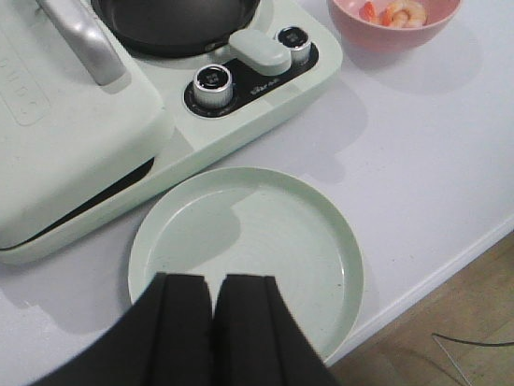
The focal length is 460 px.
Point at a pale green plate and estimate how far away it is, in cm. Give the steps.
Pixel: (259, 221)
Opposite edges: (145, 218), (363, 283)
Size in pixels = √((363 − 145)² + (283 − 218)²) = 227 px
Physical size ≈ 18.0 cm
Distance = focal length × physical size ÷ size in pixels = 460 × 18.0 ÷ 227 = 36.5 cm
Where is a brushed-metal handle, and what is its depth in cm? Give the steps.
Pixel: (75, 22)
Opposite edges: (69, 45), (97, 24)
Size in pixels = √((97 − 69)² + (45 − 24)²) = 35 px
Physical size ≈ 2.3 cm
Distance = focal length × physical size ÷ size in pixels = 460 × 2.3 ÷ 35 = 30.2 cm
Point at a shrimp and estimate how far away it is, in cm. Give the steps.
Pixel: (388, 18)
Opposite edges: (383, 14), (426, 14)
Size in pixels = 426 − 383 = 43 px
Physical size ≈ 4.6 cm
Distance = focal length × physical size ÷ size in pixels = 460 × 4.6 ÷ 43 = 49.2 cm
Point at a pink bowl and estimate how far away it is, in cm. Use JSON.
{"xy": [378, 37], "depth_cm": 44.4}
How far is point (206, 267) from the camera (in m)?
0.374
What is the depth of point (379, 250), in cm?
38.4
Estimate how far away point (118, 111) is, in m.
0.316
